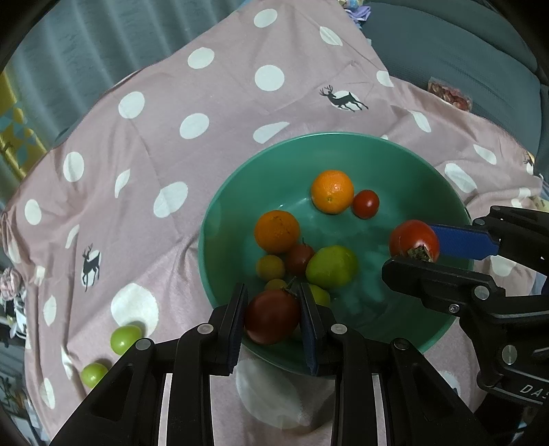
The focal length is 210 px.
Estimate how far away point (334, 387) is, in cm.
13.0
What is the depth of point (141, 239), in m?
0.270
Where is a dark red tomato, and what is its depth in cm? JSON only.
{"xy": [412, 239], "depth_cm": 8.0}
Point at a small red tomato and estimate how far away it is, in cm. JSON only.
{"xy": [366, 200], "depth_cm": 20.1}
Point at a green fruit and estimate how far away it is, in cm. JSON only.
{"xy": [334, 265], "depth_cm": 16.0}
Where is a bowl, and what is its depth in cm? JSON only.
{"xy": [275, 178], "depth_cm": 21.0}
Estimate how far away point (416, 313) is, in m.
0.119
